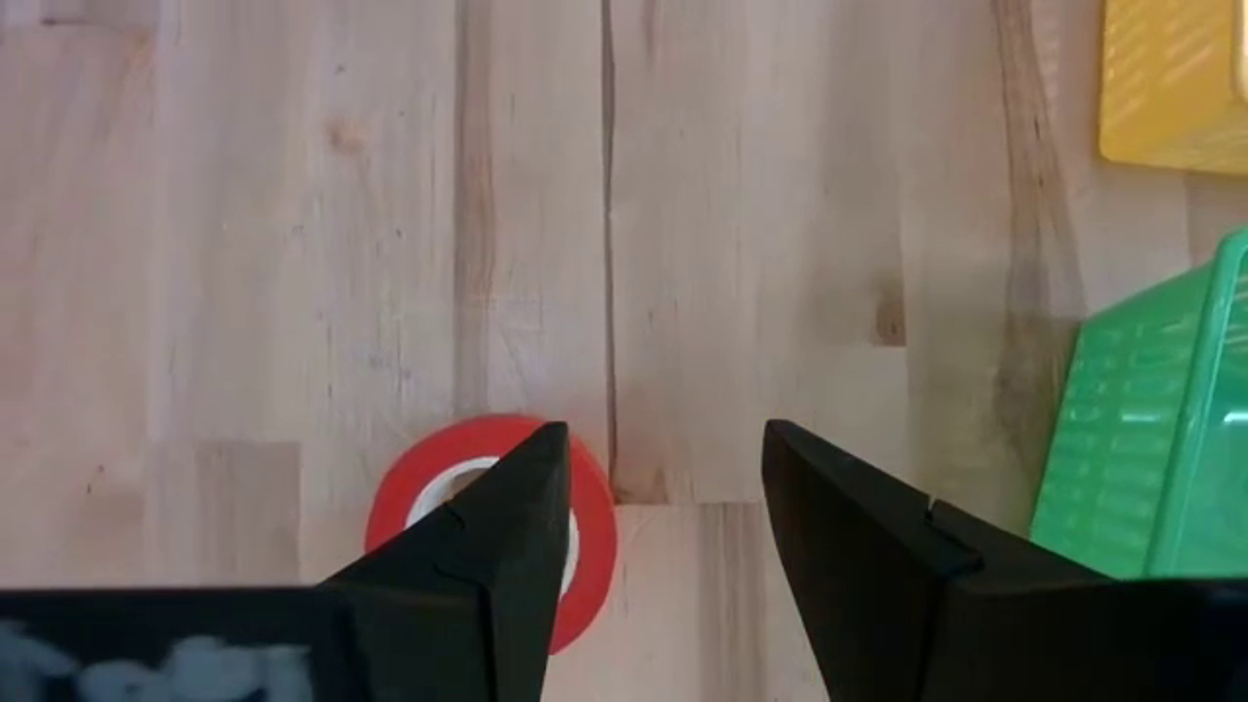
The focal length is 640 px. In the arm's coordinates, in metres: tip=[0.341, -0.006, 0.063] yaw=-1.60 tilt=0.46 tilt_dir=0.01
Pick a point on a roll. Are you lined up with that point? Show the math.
Roll: at (404, 476)
Spot straight below the gripper: (662, 440)
Gap right in the picture ≈ -0.064 m
Gap up in the picture ≈ -0.009 m
Picture right, in the arm's axes = (cos(yaw), sin(yaw)) = (cos(-1.60), sin(-1.60)) = (-0.029, -1.000)
Picture up, in the arm's axes = (-sin(yaw), cos(yaw)) = (1.000, -0.029)
Move = gap right × picture right + gap up × picture up = -0.064 × (-0.029, -1.000) + (-0.009) × (1.000, -0.029) = (-0.007, 0.064) m
New position = tip + move = (0.341, -0.006) + (-0.007, 0.064) = (0.334, 0.058) m
Length of the move = √((-0.007)² + 0.064²) = 0.064 m
Lined up (within 0.02 m)? 0.064 ≥ 0.02, so no
